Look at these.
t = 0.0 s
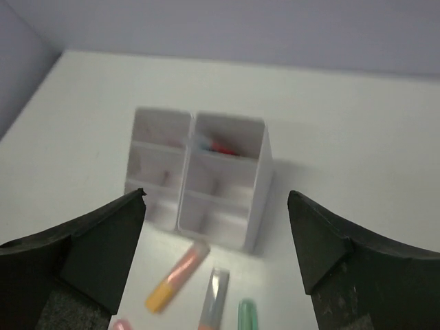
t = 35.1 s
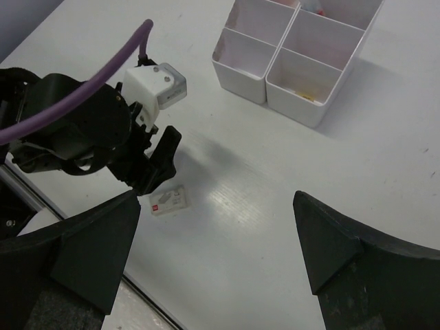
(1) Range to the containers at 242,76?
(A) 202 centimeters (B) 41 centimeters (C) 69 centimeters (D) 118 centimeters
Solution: B
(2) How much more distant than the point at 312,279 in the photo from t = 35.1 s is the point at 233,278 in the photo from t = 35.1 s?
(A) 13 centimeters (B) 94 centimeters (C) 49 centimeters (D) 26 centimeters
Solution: D
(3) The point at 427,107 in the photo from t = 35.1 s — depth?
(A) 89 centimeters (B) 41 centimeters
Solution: B
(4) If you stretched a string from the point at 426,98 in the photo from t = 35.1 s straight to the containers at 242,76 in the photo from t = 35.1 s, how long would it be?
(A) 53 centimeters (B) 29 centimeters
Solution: B
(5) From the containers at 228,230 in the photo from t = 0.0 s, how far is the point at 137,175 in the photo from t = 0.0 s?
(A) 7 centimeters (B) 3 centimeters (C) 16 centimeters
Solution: C
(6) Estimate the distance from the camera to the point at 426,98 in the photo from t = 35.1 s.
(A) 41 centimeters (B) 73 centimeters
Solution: A
